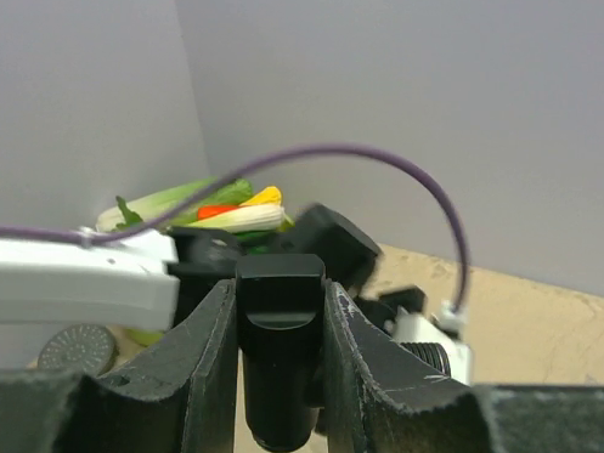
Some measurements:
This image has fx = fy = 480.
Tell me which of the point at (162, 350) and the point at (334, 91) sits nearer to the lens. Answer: The point at (162, 350)
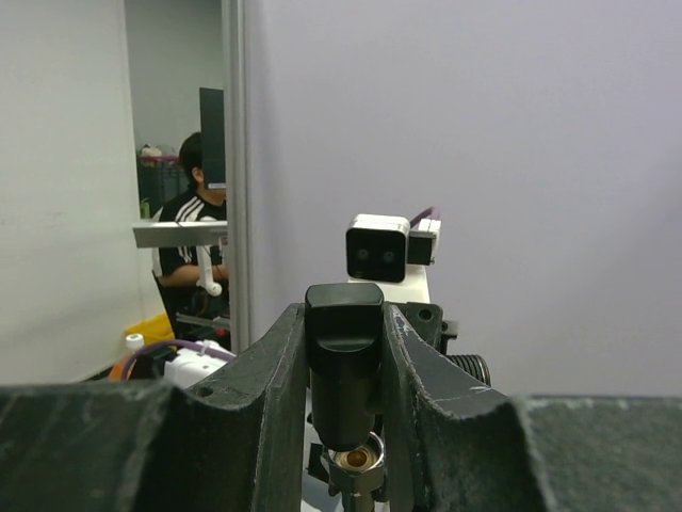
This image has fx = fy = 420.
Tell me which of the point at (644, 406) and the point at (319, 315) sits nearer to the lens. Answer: The point at (644, 406)
